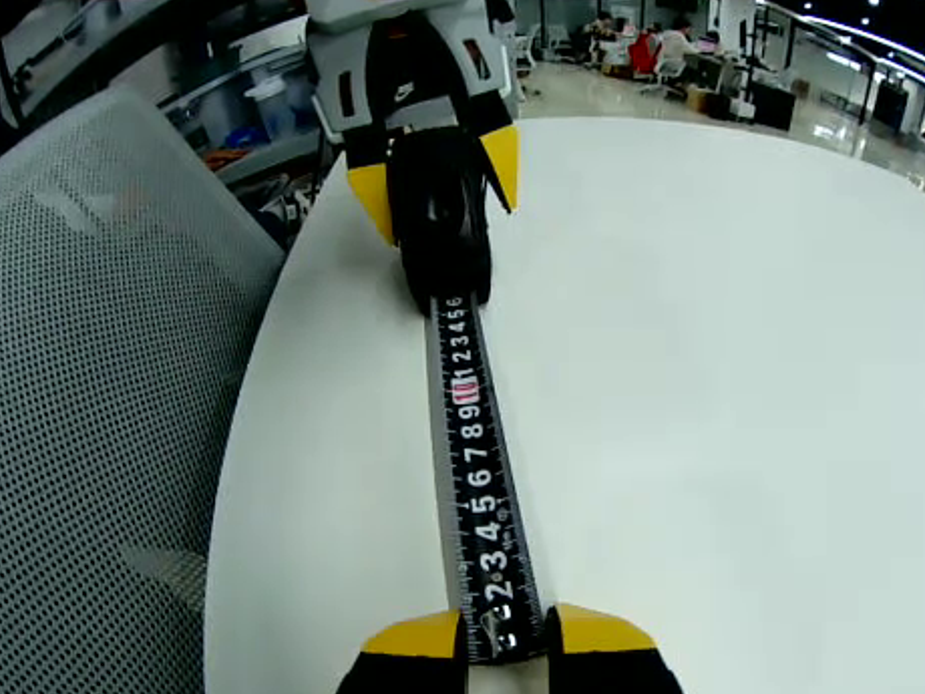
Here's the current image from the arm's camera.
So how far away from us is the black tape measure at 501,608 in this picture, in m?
0.11
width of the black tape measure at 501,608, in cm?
2
